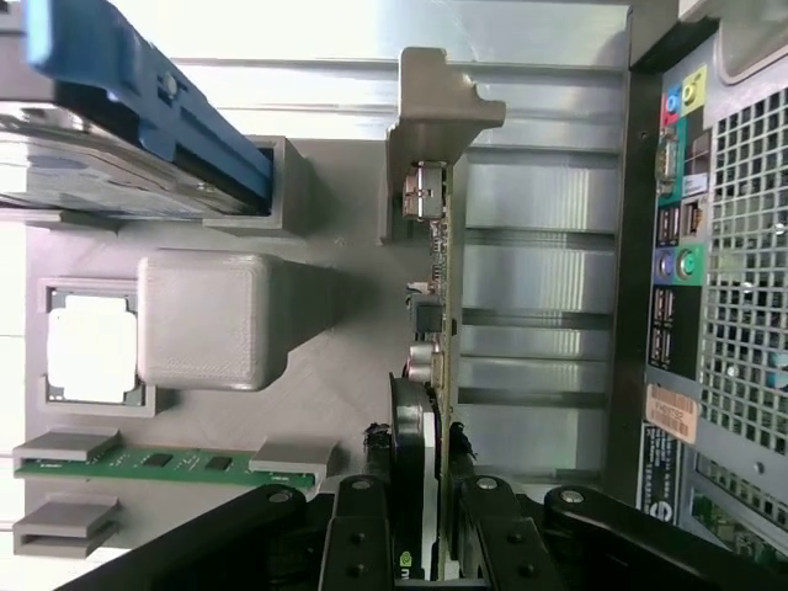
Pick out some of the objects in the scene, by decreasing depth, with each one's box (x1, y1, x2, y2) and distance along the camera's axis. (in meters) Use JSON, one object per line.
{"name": "green RAM stick", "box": [15, 446, 315, 489], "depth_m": 0.226}
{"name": "gray plastic box", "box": [138, 250, 334, 392], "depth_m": 0.097}

